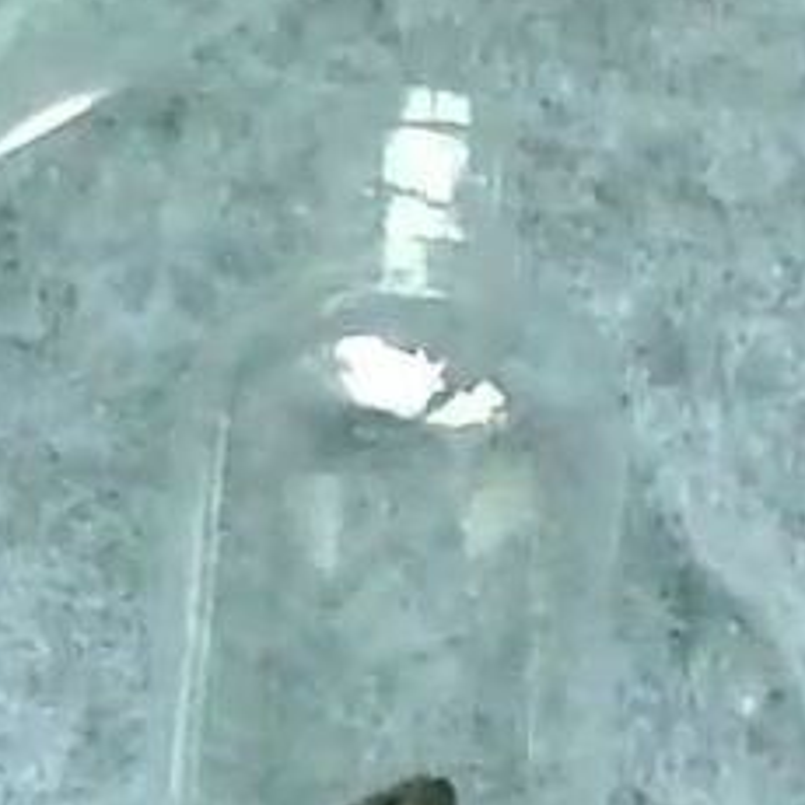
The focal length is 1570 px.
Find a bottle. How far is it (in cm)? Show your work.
Pixel: (393, 502)
Endpoints: (168, 726), (605, 740)
Size in the image = √((605 - 168)² + (740 - 726)²) = 437 px
Physical size ≈ 4.5 cm
Distance from the camera = focal length × physical size / size in the image = 1570 × 4.5 / 437 = 16.2 cm
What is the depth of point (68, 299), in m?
0.168
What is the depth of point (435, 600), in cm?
16.5
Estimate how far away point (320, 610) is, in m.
0.165
